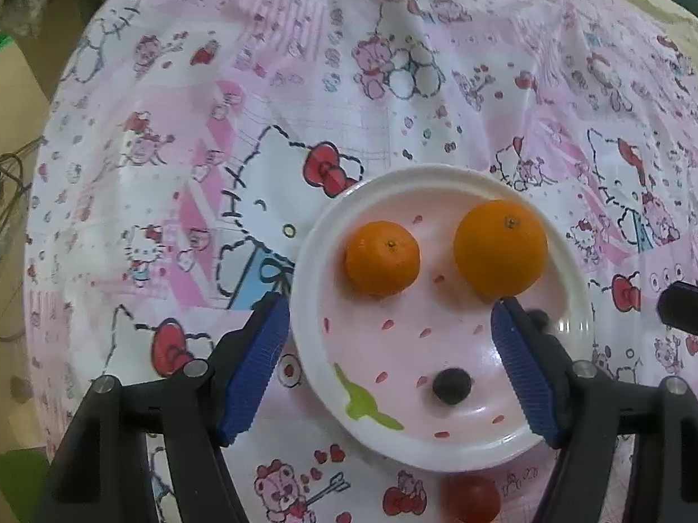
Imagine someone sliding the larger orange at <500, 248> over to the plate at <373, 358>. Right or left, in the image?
Left
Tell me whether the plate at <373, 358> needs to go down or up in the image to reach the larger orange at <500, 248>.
Up
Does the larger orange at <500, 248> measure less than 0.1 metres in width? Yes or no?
Yes
